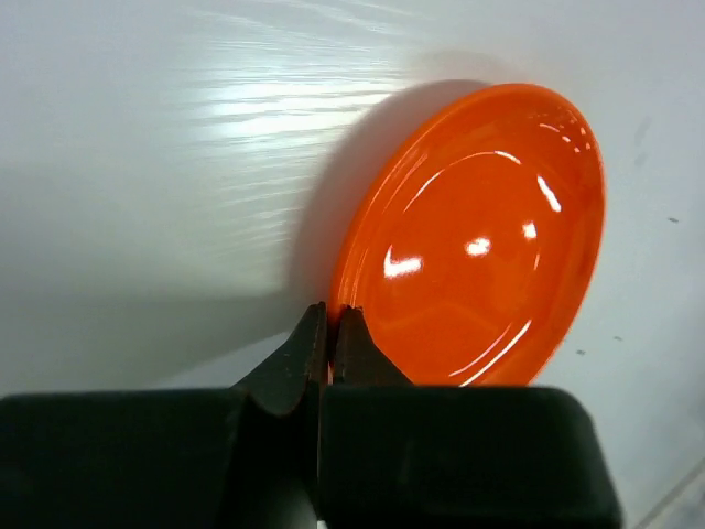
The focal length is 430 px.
<question>Range to the spot at column 54, row 388, in meters? Tell me briefly.</question>
<answer>The depth is 0.114 m.</answer>
<question>Who's closer to the camera, the spot at column 288, row 219 or the orange plate at column 484, row 233? Tell me briefly.</question>
<answer>I'd say the spot at column 288, row 219.</answer>
<question>What depth does the camera see the spot at column 587, row 158 at, in meters? Tell me briefly.</question>
<answer>It's 0.190 m away.</answer>
<question>Distance of the orange plate at column 484, row 233 relative to the spot at column 587, row 158, in meters? Tell me briefly.</question>
<answer>About 0.060 m apart.</answer>
<question>Report the depth value at the spot at column 145, row 44. (Unit: meters) Tell me briefly.</question>
<answer>Looks like 0.100 m.</answer>
